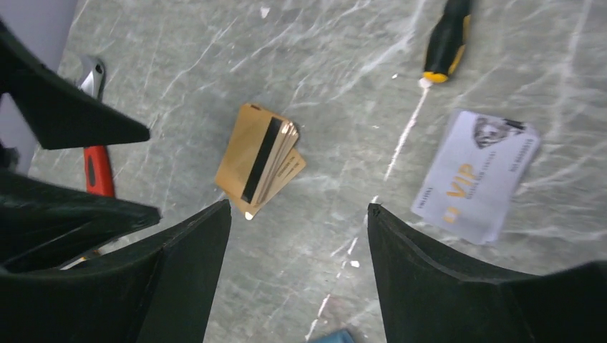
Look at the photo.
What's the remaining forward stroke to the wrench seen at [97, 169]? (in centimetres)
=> 17.0 cm.
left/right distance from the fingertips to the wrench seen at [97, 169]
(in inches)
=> 10.4 in left.
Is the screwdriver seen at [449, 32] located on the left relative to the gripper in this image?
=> No.
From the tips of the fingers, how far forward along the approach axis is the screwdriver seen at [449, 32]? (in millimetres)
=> 135 mm.
